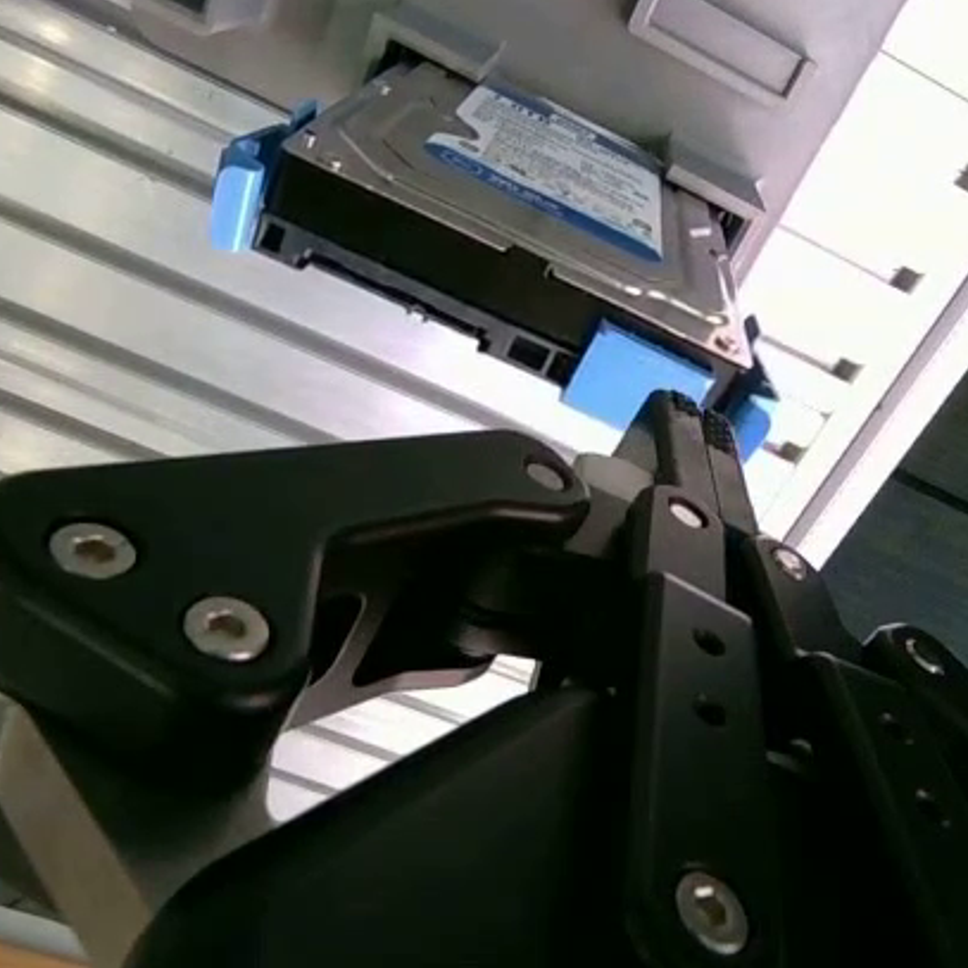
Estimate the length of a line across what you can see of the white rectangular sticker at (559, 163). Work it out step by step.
Actual size ≈ 5.7 cm
Endpoints: (457, 112), (659, 213)
Apparent size = √((659 − 457)² + (213 − 112)²) = 226 px
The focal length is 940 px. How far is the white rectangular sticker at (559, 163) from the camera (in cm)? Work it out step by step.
Distance from the camera = focal length × actual size ÷ apparent size = 940 × 5.7 ÷ 226 = 23.7 cm
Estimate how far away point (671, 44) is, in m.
0.284
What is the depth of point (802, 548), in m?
0.402
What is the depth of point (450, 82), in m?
0.259
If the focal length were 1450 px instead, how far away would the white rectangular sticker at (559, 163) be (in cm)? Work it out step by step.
Distance from the camera = focal length × actual size ÷ apparent size = 1450 × 5.7 ÷ 226 = 36.6 cm
